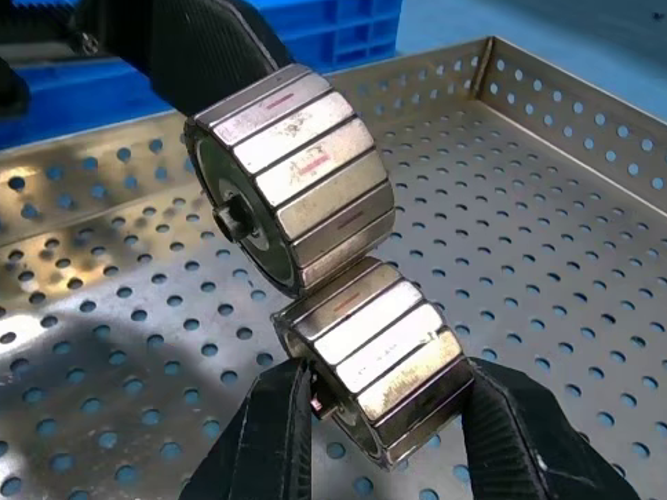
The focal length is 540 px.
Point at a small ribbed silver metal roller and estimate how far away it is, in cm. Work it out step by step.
Position in the image: (291, 170)
Opposite edges: (245, 88), (341, 268)
Size in pixels = sqrt((341 - 245)**2 + (268 - 88)**2) = 204 px
Real size ~ 3.5 cm
Distance = focal length * real size / size in pixels = 540 * 3.5 / 204 = 9.3 cm
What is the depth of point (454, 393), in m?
0.095
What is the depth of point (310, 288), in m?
0.097
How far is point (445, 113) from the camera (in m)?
0.319
